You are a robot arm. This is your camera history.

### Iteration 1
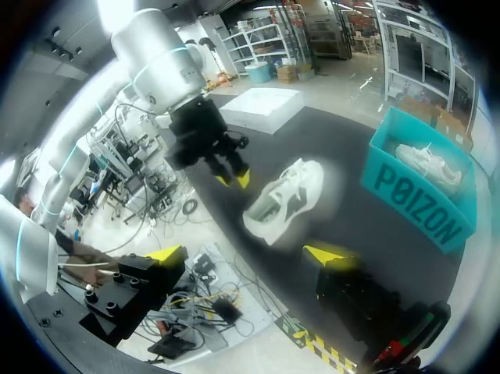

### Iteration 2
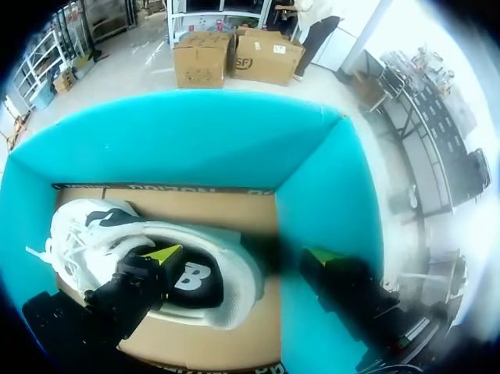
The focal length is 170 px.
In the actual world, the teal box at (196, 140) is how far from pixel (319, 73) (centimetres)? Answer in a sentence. A string stretched from the teal box at (196, 140) to pixel (319, 73) would measure 243.4 centimeters.
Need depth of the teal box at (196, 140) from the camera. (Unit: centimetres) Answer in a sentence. The distance between the camera and the teal box at (196, 140) comes out to 11.0 centimeters.
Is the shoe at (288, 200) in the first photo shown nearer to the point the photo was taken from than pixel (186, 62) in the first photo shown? No.
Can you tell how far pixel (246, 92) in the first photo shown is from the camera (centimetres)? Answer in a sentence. The camera is separated from pixel (246, 92) in the first photo shown by 91.1 centimeters.
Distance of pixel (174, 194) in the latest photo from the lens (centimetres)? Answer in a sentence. Seen from the camera, pixel (174, 194) in the latest photo lies at a depth of 19.3 centimeters.
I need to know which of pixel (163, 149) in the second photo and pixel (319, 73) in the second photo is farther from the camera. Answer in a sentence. Ranking pixel (163, 149) in the second photo and pixel (319, 73) in the second photo by depth, the farther comes out as pixel (319, 73) in the second photo.
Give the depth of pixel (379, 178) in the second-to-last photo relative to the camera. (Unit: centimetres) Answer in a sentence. In camera coordinates, pixel (379, 178) in the second-to-last photo has a depth of 33.5 centimeters.
